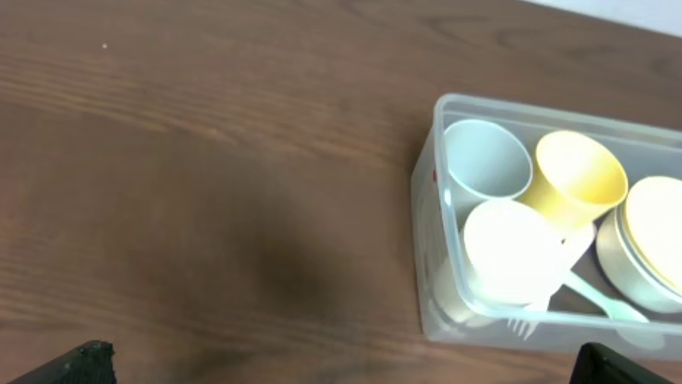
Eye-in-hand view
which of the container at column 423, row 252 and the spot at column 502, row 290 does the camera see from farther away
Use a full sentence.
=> For the container at column 423, row 252 versus the spot at column 502, row 290, the deeper object is the container at column 423, row 252.
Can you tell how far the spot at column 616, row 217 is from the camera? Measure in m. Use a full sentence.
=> The spot at column 616, row 217 lies at roughly 0.400 meters from the camera.
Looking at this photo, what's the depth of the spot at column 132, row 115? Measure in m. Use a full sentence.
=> The distance between the lens and the spot at column 132, row 115 is 0.431 meters.
